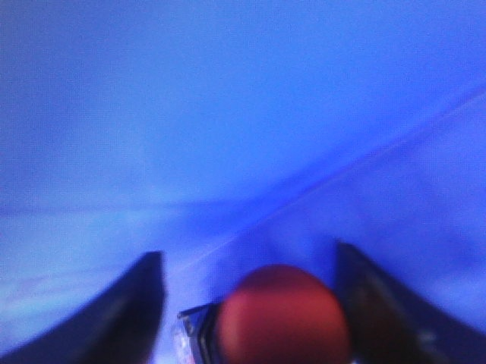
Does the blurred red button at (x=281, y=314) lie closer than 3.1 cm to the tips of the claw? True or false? true
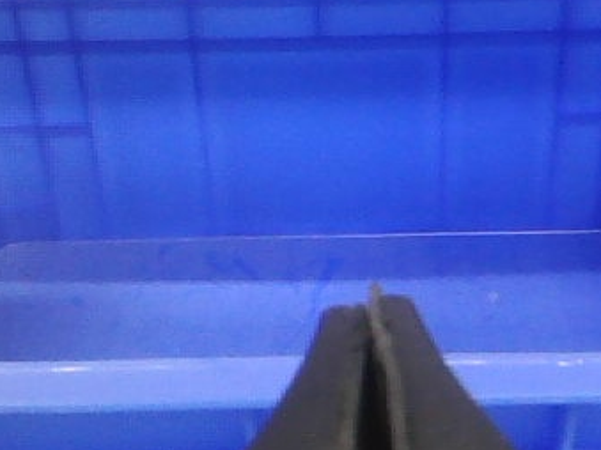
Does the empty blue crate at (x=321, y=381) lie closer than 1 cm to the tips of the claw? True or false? false
